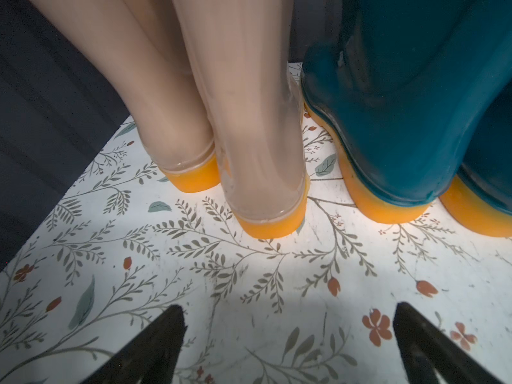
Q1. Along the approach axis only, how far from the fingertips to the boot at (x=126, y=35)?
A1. 0.06 m or so.

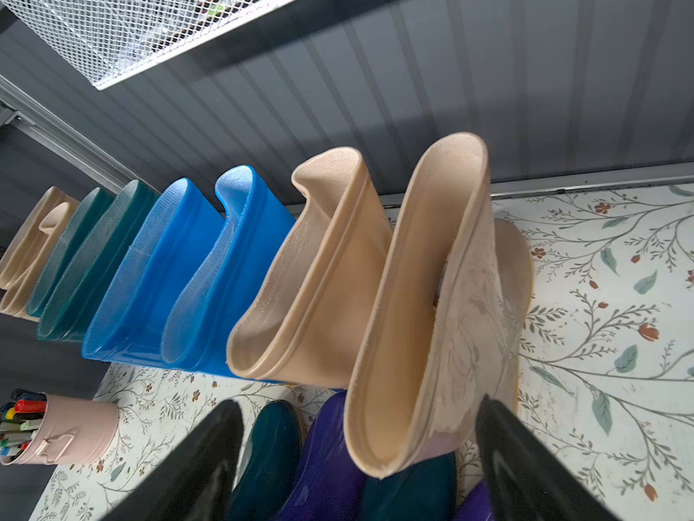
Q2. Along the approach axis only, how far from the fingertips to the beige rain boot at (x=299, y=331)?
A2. 0.08 m or so.

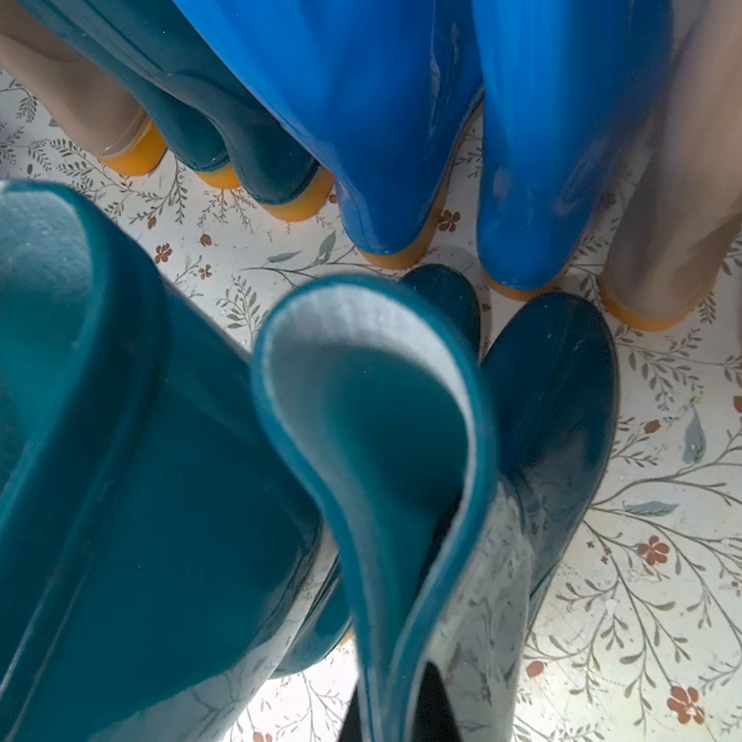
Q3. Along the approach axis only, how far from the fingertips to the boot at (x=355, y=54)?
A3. 0.16 m or so.

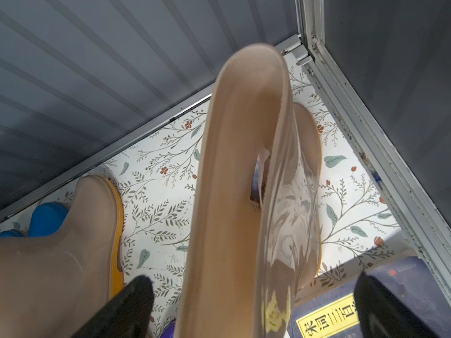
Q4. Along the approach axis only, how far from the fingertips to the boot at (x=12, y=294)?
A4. 0.11 m or so.

